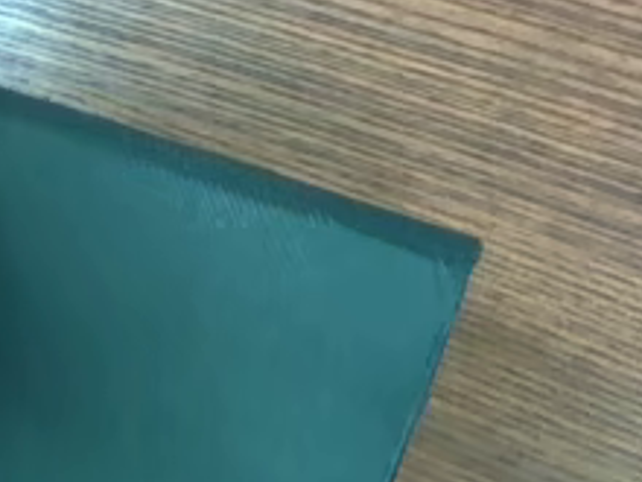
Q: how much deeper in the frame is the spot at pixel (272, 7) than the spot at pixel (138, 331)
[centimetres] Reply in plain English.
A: About 9.2 cm.
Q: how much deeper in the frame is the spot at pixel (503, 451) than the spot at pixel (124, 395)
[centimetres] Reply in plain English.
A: About 8.2 cm.
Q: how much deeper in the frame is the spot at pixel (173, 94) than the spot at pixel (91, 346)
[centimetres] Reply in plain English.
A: About 9.2 cm.
